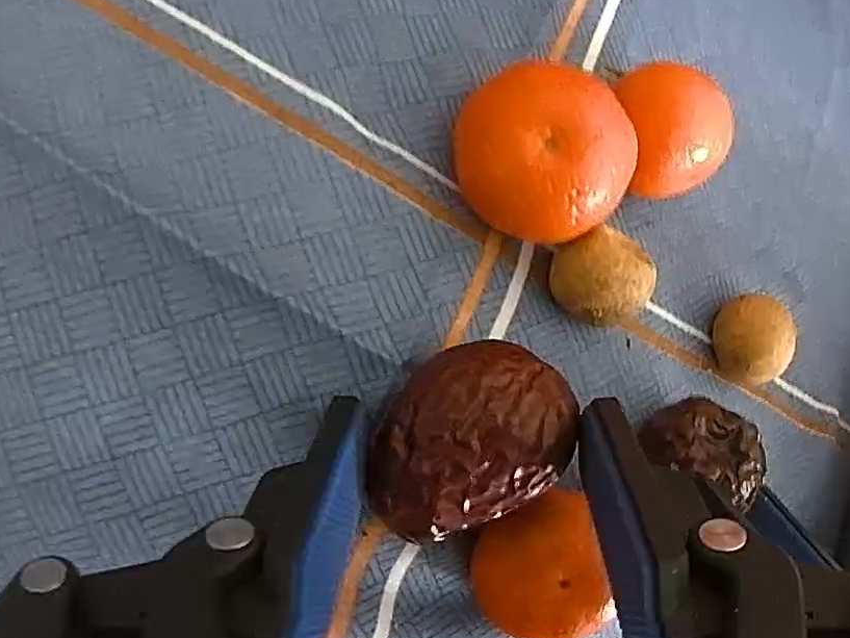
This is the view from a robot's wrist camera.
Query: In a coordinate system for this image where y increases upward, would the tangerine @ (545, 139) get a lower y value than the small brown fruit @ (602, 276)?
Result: no
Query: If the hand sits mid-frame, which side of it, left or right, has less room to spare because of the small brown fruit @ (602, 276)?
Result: right
